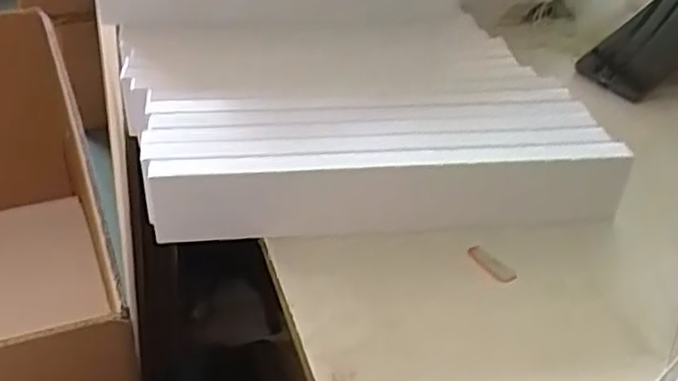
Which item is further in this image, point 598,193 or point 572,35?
point 572,35

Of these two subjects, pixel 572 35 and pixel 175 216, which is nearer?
pixel 175 216

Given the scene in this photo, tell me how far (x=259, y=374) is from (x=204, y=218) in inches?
21.05

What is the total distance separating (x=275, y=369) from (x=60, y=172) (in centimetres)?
44.3

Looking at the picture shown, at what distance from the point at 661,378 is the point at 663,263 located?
0.096 meters

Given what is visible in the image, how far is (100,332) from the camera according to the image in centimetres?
48.5

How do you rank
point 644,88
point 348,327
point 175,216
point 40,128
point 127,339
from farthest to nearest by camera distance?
point 40,128, point 644,88, point 127,339, point 175,216, point 348,327

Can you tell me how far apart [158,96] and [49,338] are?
0.180 meters

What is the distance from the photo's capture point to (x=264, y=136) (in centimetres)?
44.8

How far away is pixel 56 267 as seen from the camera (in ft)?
3.498

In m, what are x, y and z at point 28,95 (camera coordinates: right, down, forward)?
(-0.410, -0.125, 0.924)

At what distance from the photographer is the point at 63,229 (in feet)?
3.400

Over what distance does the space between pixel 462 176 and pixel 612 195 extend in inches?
4.20

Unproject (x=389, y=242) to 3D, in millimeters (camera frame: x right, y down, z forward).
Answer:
(33, 33, 451)

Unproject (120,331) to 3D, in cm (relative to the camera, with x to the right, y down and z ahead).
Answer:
(-15.2, 9.8, 48.6)

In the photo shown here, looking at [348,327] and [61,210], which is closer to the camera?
[348,327]

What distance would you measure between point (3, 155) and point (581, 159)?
86.2cm

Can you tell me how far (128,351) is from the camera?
49.7cm

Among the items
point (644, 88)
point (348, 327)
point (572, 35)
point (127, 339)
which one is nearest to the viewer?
point (348, 327)

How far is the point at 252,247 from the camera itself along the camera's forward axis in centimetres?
85.8

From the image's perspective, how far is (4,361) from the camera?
1.541 feet

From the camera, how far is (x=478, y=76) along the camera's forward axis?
0.559 meters

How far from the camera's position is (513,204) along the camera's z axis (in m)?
0.442
